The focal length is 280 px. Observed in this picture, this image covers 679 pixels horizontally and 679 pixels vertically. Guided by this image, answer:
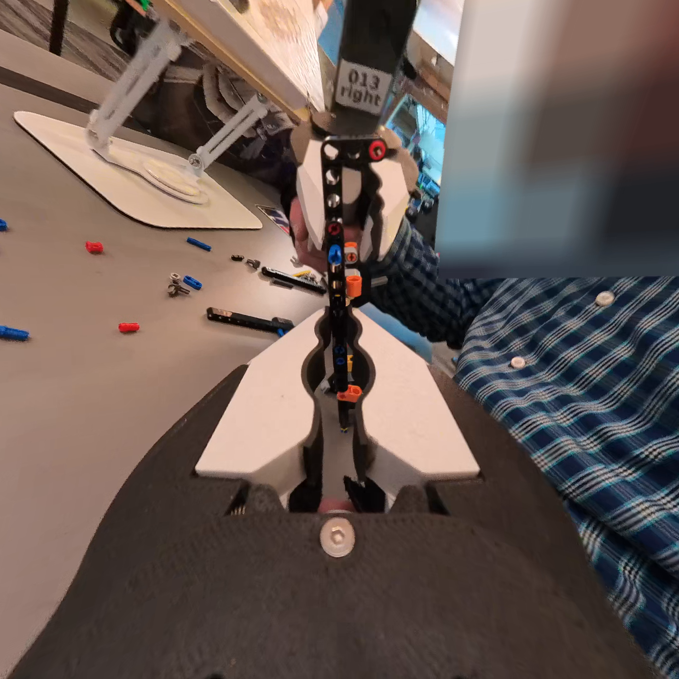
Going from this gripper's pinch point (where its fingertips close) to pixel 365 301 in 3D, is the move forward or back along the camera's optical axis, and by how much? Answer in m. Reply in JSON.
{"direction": "forward", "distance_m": 0.037}

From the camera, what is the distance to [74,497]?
0.113 meters

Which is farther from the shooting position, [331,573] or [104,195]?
[104,195]

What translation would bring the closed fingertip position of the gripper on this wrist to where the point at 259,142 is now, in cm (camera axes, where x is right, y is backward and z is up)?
(-16.2, -42.5, 38.3)

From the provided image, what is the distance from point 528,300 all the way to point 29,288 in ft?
1.258

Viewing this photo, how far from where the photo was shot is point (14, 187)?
0.668 ft

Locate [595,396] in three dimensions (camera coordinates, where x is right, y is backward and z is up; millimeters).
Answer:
(169, -188, -38)

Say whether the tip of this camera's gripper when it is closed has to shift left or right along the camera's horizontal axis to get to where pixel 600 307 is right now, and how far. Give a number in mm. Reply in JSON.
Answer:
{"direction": "right", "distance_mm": 199}

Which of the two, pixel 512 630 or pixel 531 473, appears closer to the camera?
pixel 512 630

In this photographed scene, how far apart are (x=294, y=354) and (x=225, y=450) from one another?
0.130 feet

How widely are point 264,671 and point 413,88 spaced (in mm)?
6665

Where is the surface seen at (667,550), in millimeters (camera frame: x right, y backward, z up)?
(155, -134, -99)

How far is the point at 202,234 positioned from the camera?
12.65 inches

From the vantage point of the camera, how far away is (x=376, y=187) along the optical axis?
0.195m

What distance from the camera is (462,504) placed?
0.188 ft

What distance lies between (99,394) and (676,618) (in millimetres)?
299

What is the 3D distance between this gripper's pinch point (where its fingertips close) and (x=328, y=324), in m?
0.027

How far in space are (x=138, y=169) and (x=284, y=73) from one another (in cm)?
18.9

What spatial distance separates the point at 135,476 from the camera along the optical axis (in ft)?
0.205

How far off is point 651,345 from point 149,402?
0.979 ft

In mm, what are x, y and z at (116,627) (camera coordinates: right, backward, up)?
(-31, -40, -40)

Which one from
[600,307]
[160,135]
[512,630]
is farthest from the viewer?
[160,135]

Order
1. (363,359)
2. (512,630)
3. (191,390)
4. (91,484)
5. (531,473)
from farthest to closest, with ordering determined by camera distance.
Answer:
(191,390) → (91,484) → (363,359) → (531,473) → (512,630)

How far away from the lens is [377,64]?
7.98 inches

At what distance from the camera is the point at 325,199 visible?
0.109m

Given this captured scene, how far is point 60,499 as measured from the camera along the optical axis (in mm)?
111
